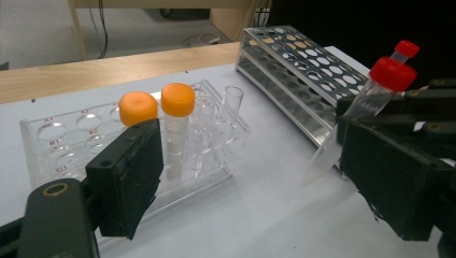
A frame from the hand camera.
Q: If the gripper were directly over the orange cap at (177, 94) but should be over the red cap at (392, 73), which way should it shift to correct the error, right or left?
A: right
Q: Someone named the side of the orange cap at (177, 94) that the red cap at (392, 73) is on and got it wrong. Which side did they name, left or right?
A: left
